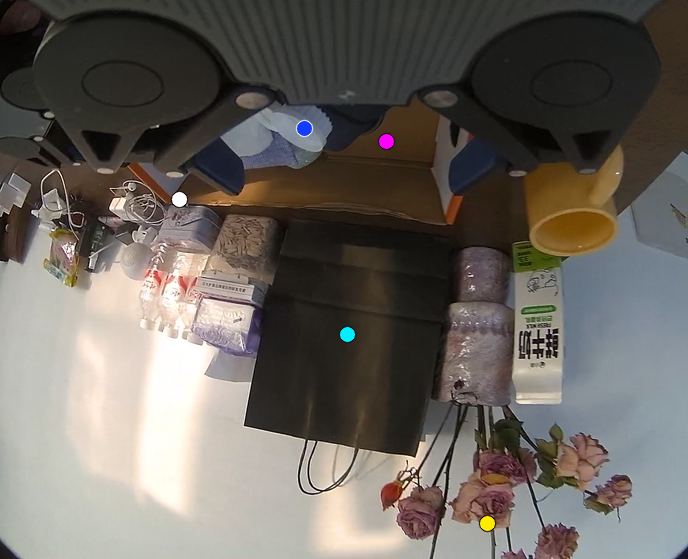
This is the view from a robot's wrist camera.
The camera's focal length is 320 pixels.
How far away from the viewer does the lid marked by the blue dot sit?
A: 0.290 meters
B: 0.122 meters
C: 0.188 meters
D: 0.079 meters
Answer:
C
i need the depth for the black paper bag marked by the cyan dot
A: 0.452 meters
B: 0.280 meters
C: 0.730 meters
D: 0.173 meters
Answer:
A
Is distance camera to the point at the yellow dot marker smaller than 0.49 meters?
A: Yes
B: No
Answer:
A
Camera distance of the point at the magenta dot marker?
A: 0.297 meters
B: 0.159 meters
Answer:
A
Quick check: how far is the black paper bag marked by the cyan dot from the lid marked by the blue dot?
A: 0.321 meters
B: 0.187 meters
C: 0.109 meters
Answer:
A
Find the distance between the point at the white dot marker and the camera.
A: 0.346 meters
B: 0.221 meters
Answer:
A
